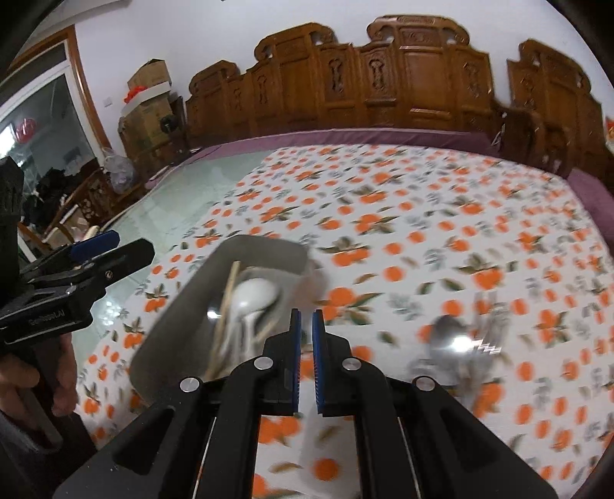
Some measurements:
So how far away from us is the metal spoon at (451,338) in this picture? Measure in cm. 18
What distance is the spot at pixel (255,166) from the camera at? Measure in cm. 60
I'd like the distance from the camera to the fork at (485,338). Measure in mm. 167
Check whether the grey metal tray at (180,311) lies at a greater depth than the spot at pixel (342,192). no
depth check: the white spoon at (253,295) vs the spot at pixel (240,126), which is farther spot at pixel (240,126)
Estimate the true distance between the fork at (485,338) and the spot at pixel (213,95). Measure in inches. 76
